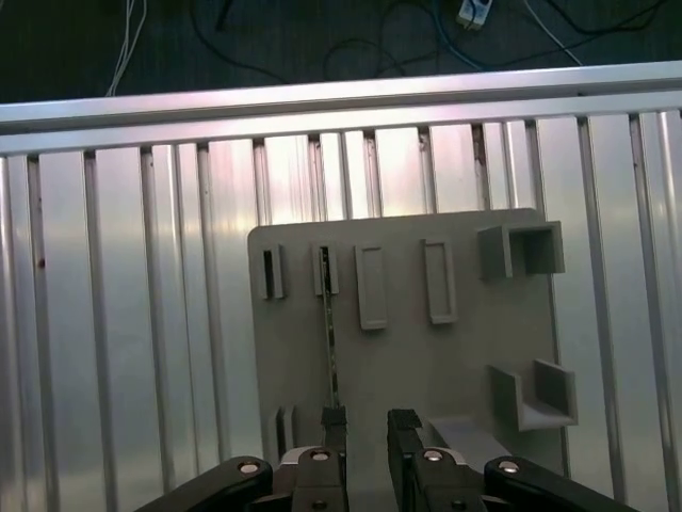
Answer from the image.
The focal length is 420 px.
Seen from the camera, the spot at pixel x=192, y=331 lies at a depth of 294 mm.
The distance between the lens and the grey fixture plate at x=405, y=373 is 290 mm.
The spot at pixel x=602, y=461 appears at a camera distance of 299 mm.
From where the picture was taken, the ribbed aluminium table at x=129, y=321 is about 292 mm away.
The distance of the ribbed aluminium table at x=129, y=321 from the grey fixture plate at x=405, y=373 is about 195 mm.
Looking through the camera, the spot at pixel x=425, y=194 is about 304 mm away.
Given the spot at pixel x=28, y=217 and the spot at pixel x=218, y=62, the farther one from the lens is the spot at pixel x=218, y=62.
